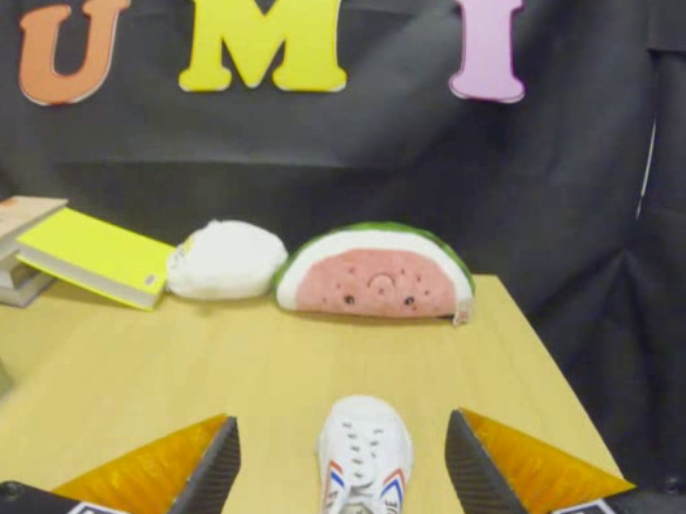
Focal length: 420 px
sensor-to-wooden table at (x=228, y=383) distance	18 inches
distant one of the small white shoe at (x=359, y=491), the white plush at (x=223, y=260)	the white plush
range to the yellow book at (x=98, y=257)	24 inches
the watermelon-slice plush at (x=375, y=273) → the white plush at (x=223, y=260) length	9 inches
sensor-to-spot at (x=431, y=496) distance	12 inches
